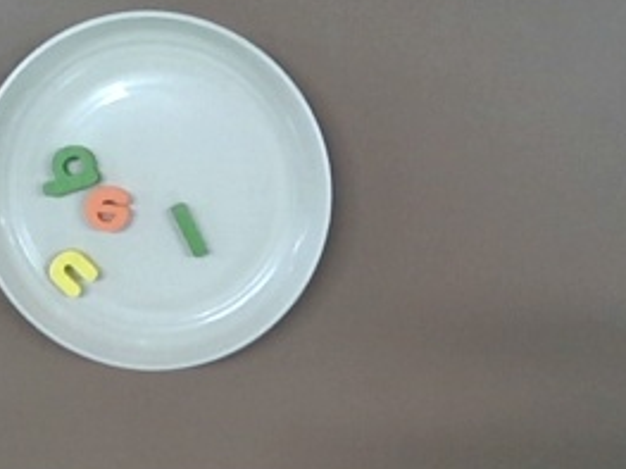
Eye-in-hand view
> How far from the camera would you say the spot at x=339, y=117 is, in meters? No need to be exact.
Approx. 0.53 meters
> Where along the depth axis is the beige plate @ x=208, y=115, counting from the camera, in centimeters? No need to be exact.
Approx. 52 centimeters
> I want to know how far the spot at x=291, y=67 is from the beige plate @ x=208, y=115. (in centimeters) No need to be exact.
Approx. 5 centimeters
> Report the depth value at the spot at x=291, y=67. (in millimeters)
Approx. 527 millimeters
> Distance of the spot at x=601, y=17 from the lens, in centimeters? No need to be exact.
Approx. 54 centimeters
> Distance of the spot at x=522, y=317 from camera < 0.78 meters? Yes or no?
Yes
